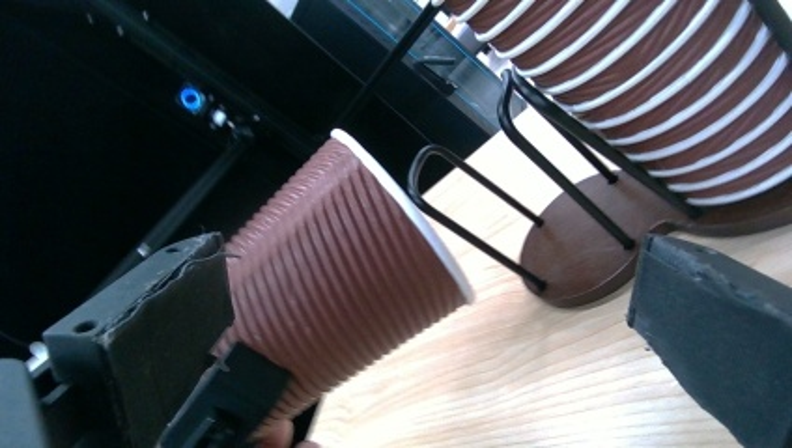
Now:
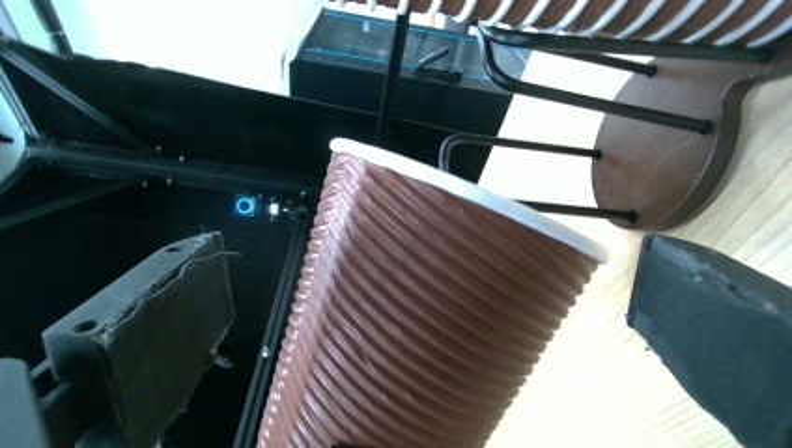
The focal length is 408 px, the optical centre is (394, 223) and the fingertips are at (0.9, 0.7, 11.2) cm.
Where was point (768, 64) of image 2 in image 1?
[693, 221]
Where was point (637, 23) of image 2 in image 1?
[628, 140]
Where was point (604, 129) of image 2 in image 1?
[555, 204]
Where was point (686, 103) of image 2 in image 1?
[625, 218]
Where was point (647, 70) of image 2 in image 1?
[610, 176]
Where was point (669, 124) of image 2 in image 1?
[605, 227]
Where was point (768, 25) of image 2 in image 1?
[709, 192]
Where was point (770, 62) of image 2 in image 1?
[696, 220]
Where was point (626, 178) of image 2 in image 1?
[552, 253]
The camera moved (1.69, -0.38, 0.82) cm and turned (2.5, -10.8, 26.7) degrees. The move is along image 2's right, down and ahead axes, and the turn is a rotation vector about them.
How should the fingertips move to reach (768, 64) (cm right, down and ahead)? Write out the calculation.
Same point in image 1: (693, 221)
Lens distortion: small
Without the rotation = (693, 221) rotated by (-2.5, 10.8, -26.7) degrees = (789, 63)
Parallax in x = 789 - 768 = 21 px
Pixels from centre = 789 - 394 = 395 px
Depth = (focal length * move right - pixels from centre * move ahead) / parallax = (408 * 1.69 - 395 * 0.82) / 21 = (689.52 - 323.9) / 21 = 365.62 / 21 = 17.4 cm
Right of the camera ≈ 16.1 cm
Down from the camera ≈ -6.9 cm
Offset = (right, down, depth) - fingertips = (16.1, -6.9, 17.4) - (0.9, 0.7, 11.2) = (15.2, -7.6, 6.2) cm
Is that point where the fingertips would close? no
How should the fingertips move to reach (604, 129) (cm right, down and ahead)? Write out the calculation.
Same point in image 1: (555, 204)
Lens distortion: small, but the shift is too small to rely on once the turn is undone
Estimated depth ≈ 29.1 cm
Right of the camera ≈ 15.1 cm
Down from the camera ≈ -6.8 cm
Offset = (right, down, depth) - fingertips = (15.1, -6.8, 29.1) - (0.9, 0.7, 11.2) = (14.2, -7.5, 17.9) cm
Is that point where the fingertips would close? no
